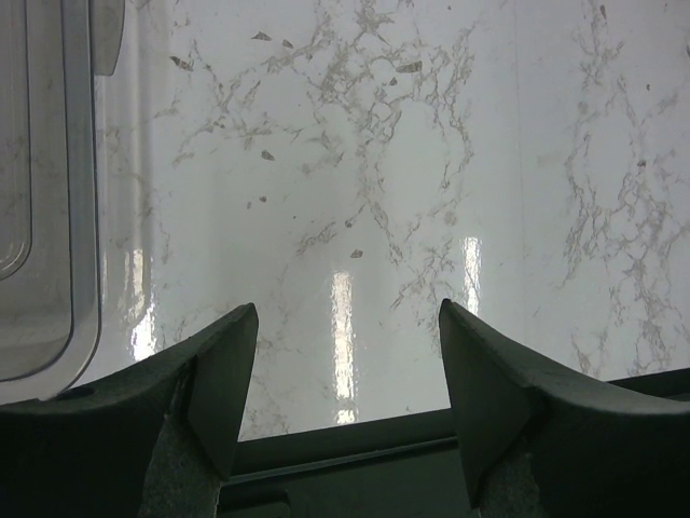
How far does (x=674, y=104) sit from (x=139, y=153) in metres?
0.545

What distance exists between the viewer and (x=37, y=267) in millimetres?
275

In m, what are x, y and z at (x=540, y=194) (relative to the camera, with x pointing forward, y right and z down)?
(0.406, 0.183, -0.063)

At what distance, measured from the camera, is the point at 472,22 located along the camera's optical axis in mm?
382

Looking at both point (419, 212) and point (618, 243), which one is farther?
point (618, 243)

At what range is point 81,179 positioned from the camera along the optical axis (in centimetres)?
20.7

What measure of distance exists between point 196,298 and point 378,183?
0.557 feet

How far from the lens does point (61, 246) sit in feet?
0.918

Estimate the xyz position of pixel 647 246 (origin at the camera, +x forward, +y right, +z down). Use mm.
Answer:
(451, 320, -15)

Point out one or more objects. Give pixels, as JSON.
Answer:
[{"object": "clear grey plastic bin", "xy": [43, 216]}]

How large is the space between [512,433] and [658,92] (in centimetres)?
52.9

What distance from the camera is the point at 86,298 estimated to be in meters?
0.208

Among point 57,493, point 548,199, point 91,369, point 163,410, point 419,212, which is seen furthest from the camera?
point 548,199

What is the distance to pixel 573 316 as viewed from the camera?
419mm

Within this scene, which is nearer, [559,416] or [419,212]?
[559,416]

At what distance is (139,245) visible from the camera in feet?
0.970

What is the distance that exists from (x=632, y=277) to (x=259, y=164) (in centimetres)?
39.9

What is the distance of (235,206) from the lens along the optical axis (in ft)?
1.038
